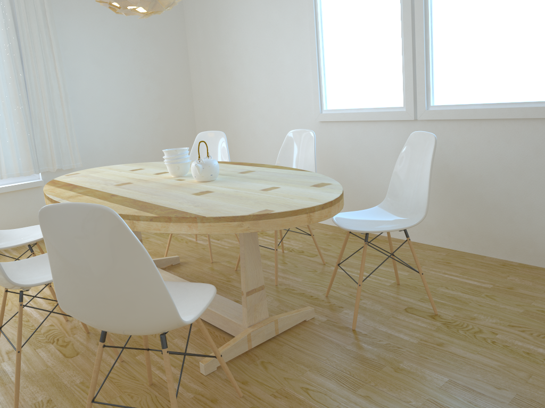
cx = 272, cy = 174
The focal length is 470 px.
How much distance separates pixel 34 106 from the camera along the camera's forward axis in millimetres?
4132

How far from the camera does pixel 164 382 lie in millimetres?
1963

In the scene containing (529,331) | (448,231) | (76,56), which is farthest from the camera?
(76,56)

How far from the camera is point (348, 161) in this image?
149 inches

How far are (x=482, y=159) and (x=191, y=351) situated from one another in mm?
2096

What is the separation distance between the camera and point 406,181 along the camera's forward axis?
8.27 ft

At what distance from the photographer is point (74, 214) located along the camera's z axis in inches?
49.9

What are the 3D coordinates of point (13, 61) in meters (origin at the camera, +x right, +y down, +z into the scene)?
(-2.20, -0.96, 3.99)

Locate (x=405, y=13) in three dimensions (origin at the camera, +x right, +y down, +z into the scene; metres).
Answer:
(0.89, -1.08, 3.15)

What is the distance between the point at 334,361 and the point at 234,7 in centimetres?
351

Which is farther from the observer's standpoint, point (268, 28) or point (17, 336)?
point (268, 28)

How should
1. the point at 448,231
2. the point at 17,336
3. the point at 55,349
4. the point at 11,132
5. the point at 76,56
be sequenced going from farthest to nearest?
the point at 76,56
the point at 11,132
the point at 448,231
the point at 55,349
the point at 17,336

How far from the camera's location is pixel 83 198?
2.24 m

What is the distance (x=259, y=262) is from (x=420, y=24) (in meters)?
1.95

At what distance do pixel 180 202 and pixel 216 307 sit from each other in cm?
71

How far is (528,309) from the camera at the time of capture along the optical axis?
233cm

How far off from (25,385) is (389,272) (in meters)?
2.03

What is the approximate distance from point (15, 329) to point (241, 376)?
1398mm

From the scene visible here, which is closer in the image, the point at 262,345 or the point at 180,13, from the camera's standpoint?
the point at 262,345

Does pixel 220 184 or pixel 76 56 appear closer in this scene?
pixel 220 184

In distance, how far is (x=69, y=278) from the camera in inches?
54.6

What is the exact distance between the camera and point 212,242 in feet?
12.6

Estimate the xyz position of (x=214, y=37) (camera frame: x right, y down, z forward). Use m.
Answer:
(-0.60, -1.40, 4.82)
